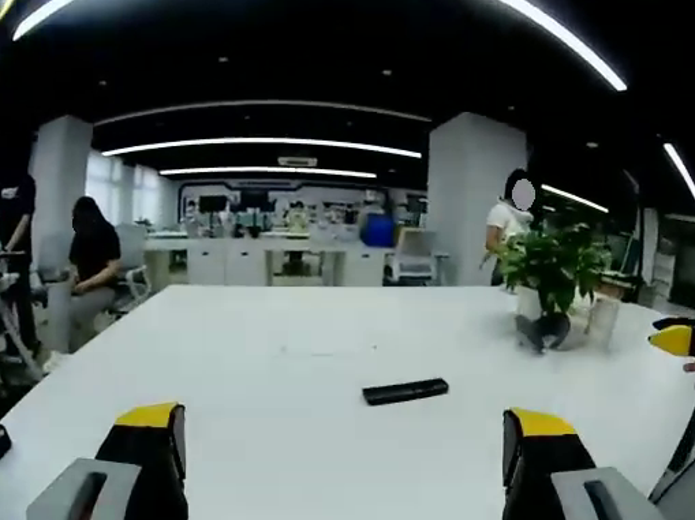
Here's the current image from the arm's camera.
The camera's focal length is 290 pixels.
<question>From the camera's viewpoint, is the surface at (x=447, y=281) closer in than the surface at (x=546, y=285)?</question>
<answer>no</answer>
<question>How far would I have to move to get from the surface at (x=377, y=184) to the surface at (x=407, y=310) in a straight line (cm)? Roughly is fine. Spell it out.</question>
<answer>three hundred ninety-one centimetres</answer>
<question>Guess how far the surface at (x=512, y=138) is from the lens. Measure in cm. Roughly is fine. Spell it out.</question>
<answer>two hundred seventy-five centimetres</answer>
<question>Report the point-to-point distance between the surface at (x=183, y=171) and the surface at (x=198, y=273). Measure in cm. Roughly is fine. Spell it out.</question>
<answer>two hundred eighty-two centimetres</answer>
